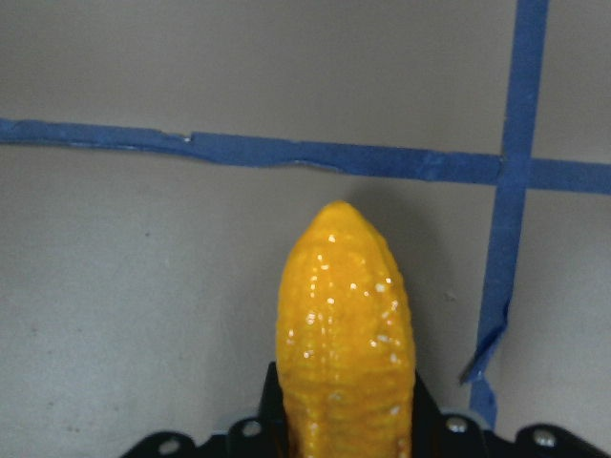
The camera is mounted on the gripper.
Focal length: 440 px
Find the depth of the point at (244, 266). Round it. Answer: Approx. 15 cm
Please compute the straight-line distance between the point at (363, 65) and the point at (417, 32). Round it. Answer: Approx. 2 cm
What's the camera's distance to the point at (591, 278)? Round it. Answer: Approx. 15 cm
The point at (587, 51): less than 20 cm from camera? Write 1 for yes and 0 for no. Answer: 1
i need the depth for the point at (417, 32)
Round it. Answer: Approx. 14 cm
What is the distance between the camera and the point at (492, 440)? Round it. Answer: Approx. 11 cm
